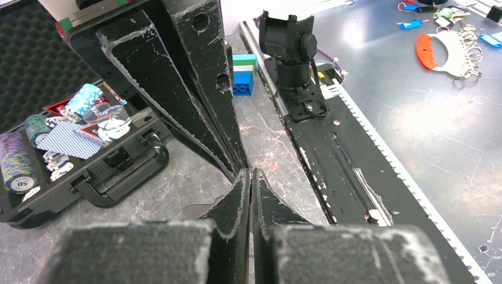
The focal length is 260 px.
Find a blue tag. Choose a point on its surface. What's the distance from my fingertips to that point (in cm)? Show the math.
Where the fingertips would meet: pixel (251, 175), depth ~ 14.9 cm
Blue tag: pixel (414, 23), depth ~ 57.3 cm
Forward = object depth - fingertip depth = 57.3 - 14.9 = 42.4 cm
Right of the fingertips ~ 36.1 cm
Down from the fingertips ~ -28.7 cm
Total distance = sqrt(forward**2 + right**2 + down**2) = sqrt(42.4**2 + 36.1**2 + (-28.7)**2) = 62.6 cm
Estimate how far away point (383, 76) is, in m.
0.493
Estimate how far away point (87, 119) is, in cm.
44.8
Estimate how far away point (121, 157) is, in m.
0.406
